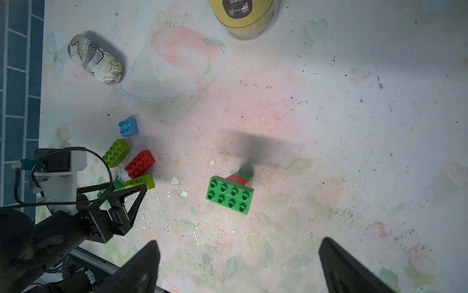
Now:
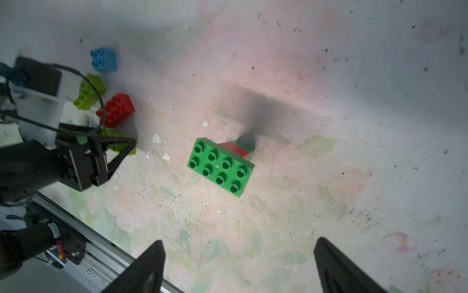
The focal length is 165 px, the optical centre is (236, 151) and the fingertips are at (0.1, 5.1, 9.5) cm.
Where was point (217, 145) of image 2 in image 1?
[225, 179]
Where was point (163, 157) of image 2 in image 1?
[182, 194]
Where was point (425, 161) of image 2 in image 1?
[379, 163]
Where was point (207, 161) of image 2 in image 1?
[220, 192]
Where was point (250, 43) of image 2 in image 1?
[237, 100]
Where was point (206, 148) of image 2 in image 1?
[218, 183]
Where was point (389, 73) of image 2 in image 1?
[337, 106]
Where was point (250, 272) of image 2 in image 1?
[267, 281]
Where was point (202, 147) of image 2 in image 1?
[215, 183]
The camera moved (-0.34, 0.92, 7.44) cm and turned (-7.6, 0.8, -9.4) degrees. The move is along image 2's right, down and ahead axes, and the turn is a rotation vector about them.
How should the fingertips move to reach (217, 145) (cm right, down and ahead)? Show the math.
In image 1: (225, 179)
Lens distortion: small, but non-square pixels can throw off triangulation
Depth by eye: about 17.0 cm
Right of the camera = (x - centre x) * depth / focal length = (217 - 236) * 17.0 / 165 = -2.0 cm
Down from the camera = (y - centre y) * depth / focal length = (145 - 151) * 17.0 / 165 = -0.6 cm
From the fingertips = (right, down, depth) - fingertips = (-2.0, -0.6, 17.0) - (0.1, 5.1, 9.5) = (-2.1, -5.7, 7.5) cm
If I closed now, would that point be between the fingertips? no
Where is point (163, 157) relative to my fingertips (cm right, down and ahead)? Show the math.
In image 1: (182, 194)
Lens distortion: small
With the camera's turn undone = (182, 194) rotated by (7.6, -0.8, 9.4) degrees = (176, 162)
Disparity in x = 176 - 163 = 13 px
Pixels from centre = 176 - 236 = -60 px
Depth = (focal length * move right - pixels from centre * move ahead) / disparity = (165 * (-0.34) - (-60) * 7.44) / 13 = (-56.1 - (-446.4)) / 13 = 390.3 / 13 = 30.0 cm
Right of the camera = (x - centre x) * depth / focal length = (163 - 236) * 30.0 / 165 = -13.3 cm
Down from the camera = (y - centre y) * depth / focal length = (157 - 151) * 30.0 / 165 = 1.1 cm
From the fingertips = (right, down, depth) - fingertips = (-13.3, 1.1, 30.0) - (0.1, 5.1, 9.5) = (-13.4, -4.0, 20.5) cm
If I closed now, would that point be between the fingertips? no
